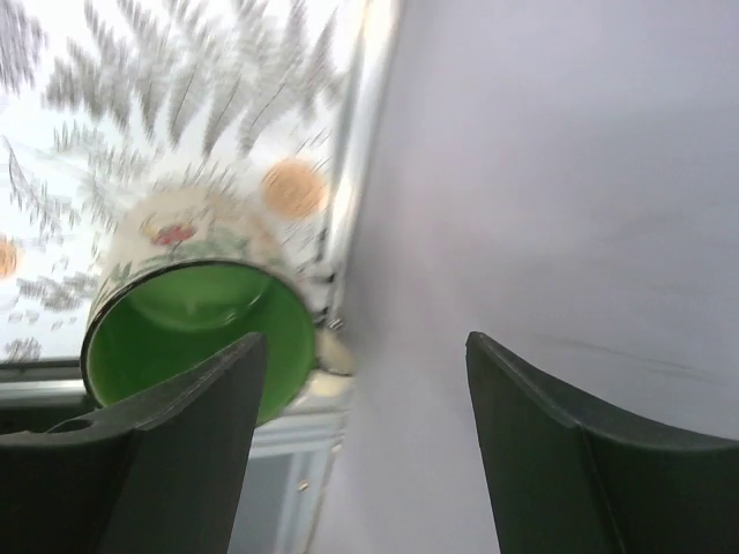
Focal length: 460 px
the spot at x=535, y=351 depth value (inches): 8
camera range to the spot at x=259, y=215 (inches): 12
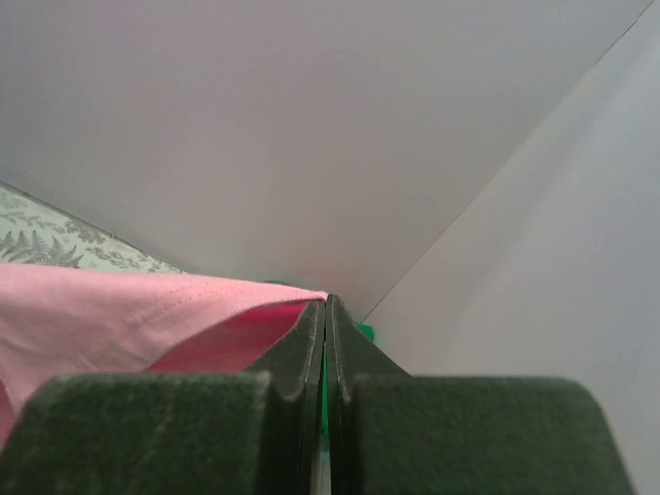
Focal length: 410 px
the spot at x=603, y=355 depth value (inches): 14
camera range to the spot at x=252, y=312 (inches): 7
